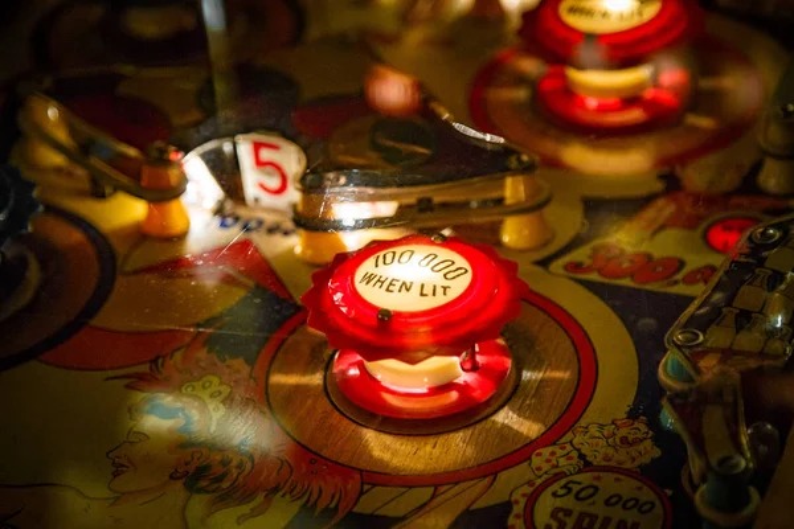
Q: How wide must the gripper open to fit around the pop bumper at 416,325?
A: Around 75 mm across.
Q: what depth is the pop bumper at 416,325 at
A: Its depth is about 605 mm.
